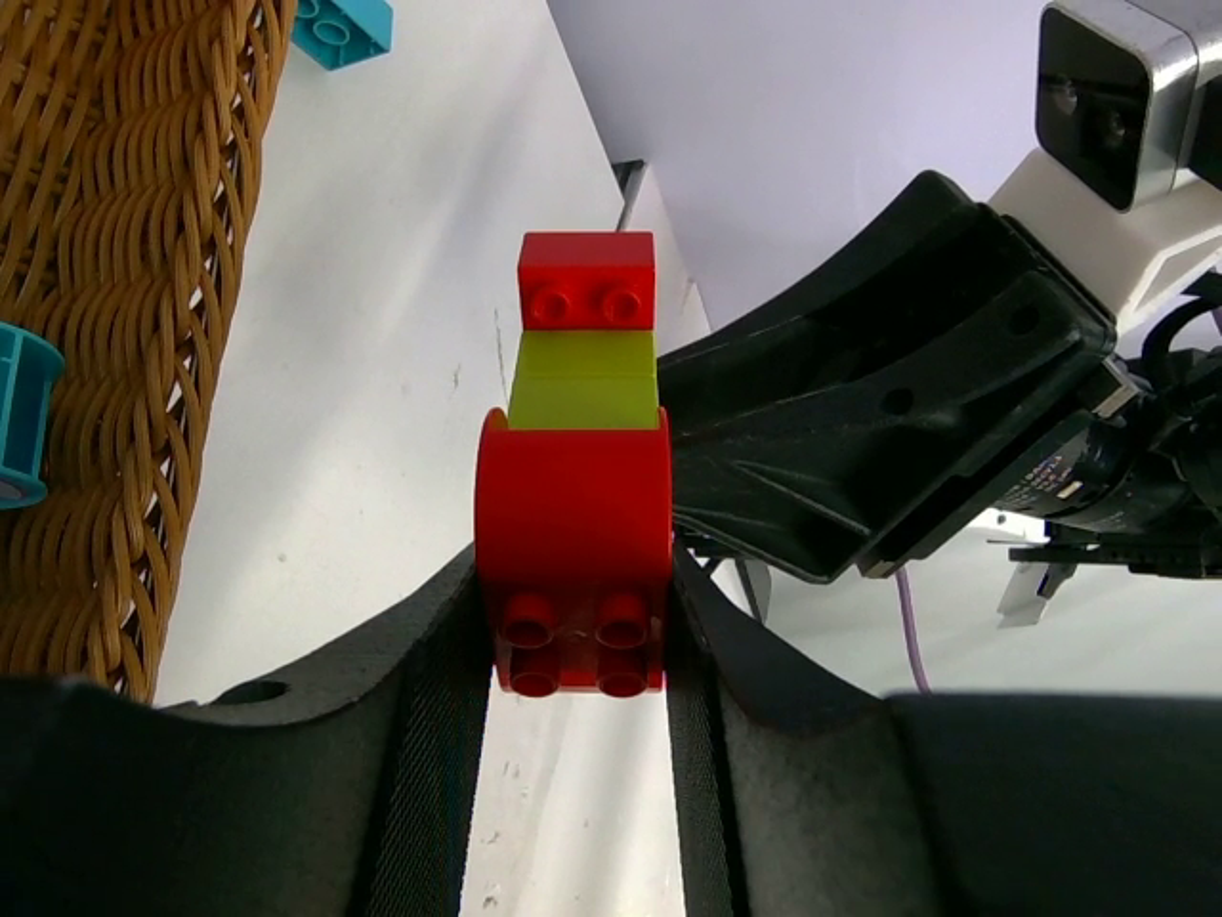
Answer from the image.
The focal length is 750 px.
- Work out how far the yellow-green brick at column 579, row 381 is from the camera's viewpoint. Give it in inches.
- 5.7 in, roughly.
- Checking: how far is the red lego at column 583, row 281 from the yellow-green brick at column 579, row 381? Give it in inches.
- Close to 0.9 in.
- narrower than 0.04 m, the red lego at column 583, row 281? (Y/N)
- Y
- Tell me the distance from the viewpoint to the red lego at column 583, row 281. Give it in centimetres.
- 15.3 cm or so.
